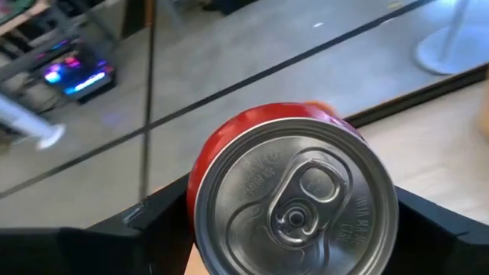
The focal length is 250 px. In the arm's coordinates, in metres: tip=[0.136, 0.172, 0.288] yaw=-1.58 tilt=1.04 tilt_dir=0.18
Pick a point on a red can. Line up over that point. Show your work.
Red can: at (294, 200)
Spot straight below the gripper: (269, 183)
Gap right in the picture ≈ 0.013 m
Gap up in the picture ≈ -0.021 m
Picture right, in the arm's axes = (cos(yaw), sin(yaw)) = (cos(-1.58), sin(-1.58)) = (-0.009, -1.000)
Picture up, in the arm's axes = (-sin(yaw), cos(yaw)) = (1.000, -0.009)
Move = gap right × picture right + gap up × picture up = 0.013 × (-0.009, -1.000) + (-0.021) × (1.000, -0.009) = (-0.021, -0.013) m
Target = tip + move = (0.136, 0.172) + (-0.021, -0.013) = (0.115, 0.159) m
Distance to move = √((-0.021)² + (-0.013)²) = 0.025 m
Lined up before the move (within 0.02 m)? 0.025 ≥ 0.02, so no
